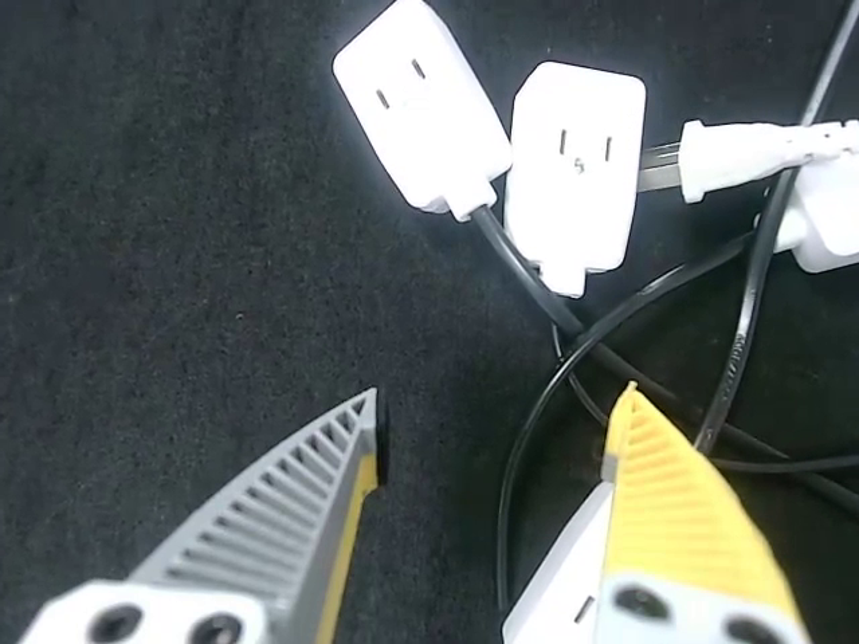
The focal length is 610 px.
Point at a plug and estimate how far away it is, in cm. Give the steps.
Location: (424, 113)
Edges: (372, 144), (478, 83)
Apparent size = √((478 − 372)² + (144 − 83)²) = 122 px
Physical size ≈ 3.1 cm
Distance = focal length × physical size ÷ apparent size = 610 × 3.1 ÷ 122 = 15.5 cm
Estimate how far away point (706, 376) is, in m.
0.161
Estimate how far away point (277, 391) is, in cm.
16.2
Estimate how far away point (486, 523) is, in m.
0.155
